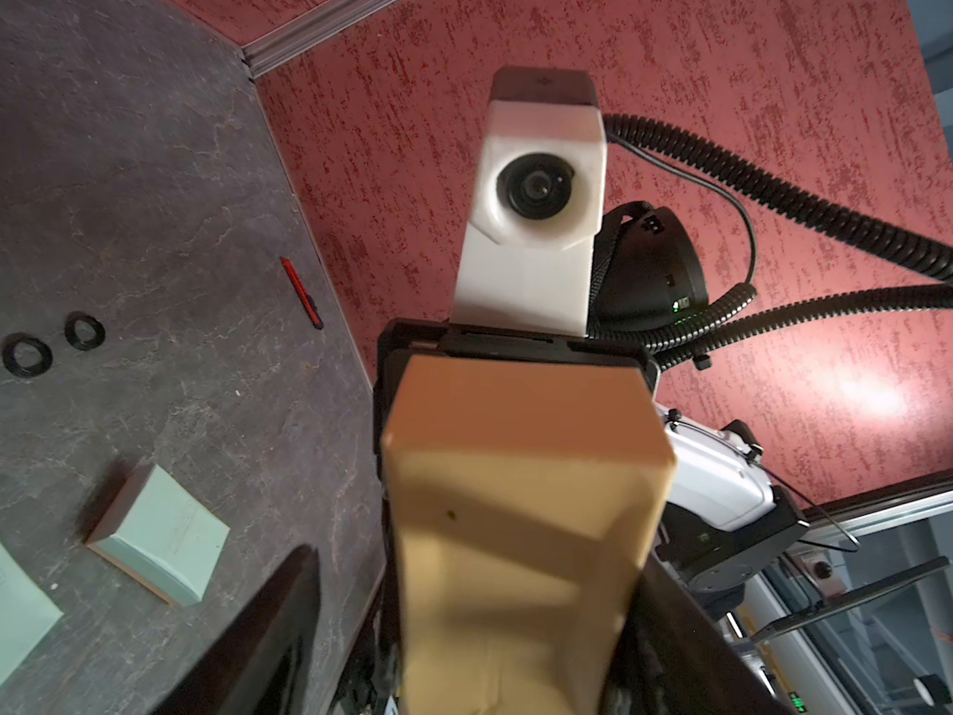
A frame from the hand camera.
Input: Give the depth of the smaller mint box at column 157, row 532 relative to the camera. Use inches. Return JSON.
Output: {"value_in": 11.7}
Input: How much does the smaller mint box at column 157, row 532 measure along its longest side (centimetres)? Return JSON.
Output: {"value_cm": 8.0}
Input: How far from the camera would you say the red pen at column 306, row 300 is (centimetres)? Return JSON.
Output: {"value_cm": 62.4}
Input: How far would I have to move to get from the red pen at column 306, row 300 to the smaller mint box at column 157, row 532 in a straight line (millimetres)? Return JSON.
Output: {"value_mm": 358}
